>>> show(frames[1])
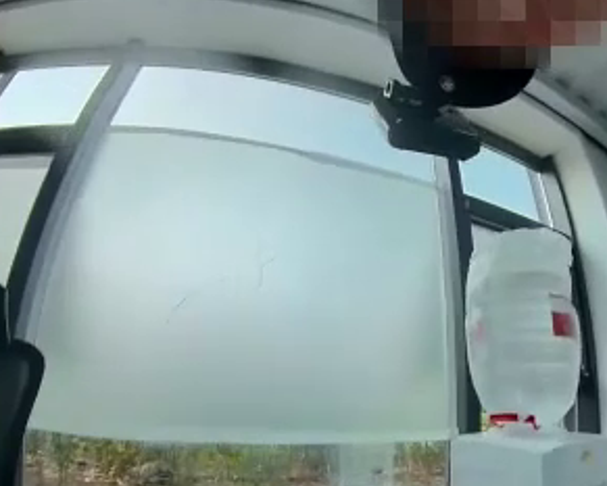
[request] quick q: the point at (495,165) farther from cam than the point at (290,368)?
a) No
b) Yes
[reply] b
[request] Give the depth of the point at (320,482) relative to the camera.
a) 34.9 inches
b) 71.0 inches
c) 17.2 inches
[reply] a
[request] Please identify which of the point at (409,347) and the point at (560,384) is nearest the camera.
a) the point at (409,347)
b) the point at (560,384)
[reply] b
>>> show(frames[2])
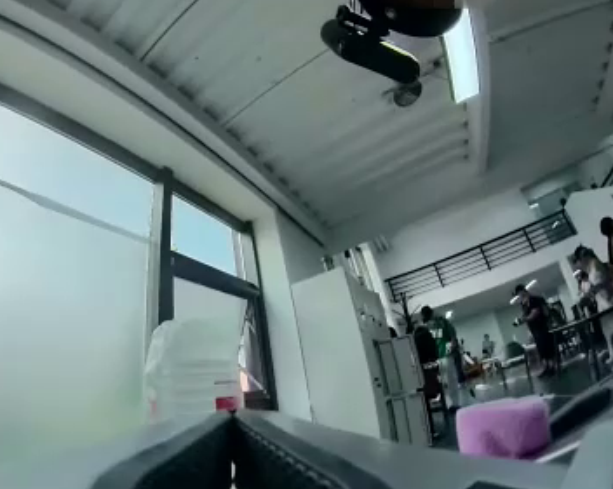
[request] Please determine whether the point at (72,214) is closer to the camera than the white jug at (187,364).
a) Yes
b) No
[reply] b
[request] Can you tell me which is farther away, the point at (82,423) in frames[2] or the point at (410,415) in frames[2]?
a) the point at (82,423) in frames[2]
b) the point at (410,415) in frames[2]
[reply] b
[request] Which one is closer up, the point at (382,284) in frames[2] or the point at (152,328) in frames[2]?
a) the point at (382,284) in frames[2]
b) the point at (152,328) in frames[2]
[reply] b
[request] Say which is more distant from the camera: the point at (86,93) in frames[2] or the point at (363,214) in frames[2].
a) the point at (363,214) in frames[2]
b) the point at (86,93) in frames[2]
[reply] a
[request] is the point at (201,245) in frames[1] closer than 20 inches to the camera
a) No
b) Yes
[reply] a
